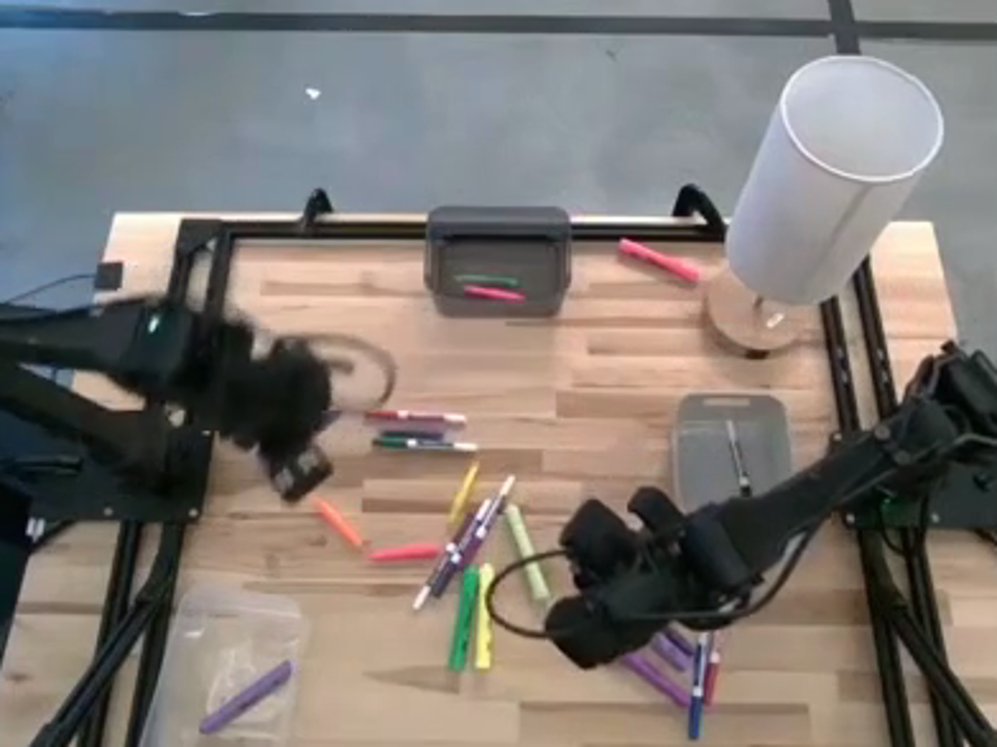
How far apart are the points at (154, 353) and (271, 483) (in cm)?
18.8
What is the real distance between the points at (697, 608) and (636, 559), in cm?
9.8
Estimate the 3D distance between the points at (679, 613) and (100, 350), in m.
0.50
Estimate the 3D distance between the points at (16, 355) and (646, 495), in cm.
58.2
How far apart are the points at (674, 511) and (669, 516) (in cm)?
0.9
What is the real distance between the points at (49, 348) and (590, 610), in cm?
48.0
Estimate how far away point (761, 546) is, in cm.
63.8
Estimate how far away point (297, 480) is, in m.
0.75
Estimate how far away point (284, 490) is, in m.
0.75
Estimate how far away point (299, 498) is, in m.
0.75
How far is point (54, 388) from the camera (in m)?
0.82
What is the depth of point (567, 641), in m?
0.76
